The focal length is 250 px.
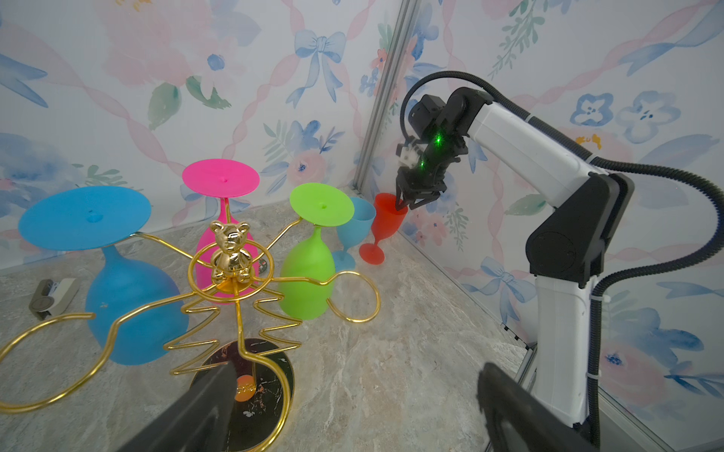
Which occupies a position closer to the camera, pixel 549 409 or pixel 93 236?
pixel 93 236

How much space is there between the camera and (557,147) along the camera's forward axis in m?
0.31

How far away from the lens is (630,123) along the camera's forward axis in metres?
0.45

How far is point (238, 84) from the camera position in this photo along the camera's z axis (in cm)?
53.4

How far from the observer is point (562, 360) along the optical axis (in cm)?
33.0

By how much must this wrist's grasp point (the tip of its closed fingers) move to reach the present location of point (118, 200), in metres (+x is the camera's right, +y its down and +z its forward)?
(-0.209, -0.075, 0.126)

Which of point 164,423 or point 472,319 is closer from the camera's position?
point 164,423

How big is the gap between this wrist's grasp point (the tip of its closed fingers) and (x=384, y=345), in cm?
46.9

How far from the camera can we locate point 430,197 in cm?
56.1

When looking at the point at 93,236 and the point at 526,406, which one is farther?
the point at 93,236

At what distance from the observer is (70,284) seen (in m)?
0.43

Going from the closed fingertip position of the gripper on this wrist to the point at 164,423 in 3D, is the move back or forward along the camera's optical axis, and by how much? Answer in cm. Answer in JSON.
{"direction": "back", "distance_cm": 3.0}

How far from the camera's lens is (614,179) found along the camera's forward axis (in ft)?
0.91

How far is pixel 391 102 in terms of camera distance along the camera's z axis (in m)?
0.80

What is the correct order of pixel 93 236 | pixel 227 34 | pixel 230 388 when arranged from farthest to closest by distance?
pixel 227 34 → pixel 93 236 → pixel 230 388

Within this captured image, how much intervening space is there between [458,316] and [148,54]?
796 millimetres

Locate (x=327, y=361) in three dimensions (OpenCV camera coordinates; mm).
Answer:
(-55, 229, 472)

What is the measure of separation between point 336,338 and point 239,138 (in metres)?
0.48

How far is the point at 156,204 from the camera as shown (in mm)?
564

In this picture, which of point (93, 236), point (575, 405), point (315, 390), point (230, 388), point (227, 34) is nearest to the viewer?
point (230, 388)

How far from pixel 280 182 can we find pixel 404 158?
1.262 feet

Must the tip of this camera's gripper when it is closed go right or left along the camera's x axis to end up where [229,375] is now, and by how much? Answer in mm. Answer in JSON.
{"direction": "left", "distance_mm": 46}

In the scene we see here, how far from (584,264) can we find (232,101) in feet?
2.16

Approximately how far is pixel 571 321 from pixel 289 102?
2.203 feet

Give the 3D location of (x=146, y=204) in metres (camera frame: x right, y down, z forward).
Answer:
(-0.188, -0.021, 0.225)

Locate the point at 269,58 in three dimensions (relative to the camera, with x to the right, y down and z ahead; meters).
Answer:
(-0.188, -0.345, 0.544)

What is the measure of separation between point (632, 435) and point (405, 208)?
2.162 ft
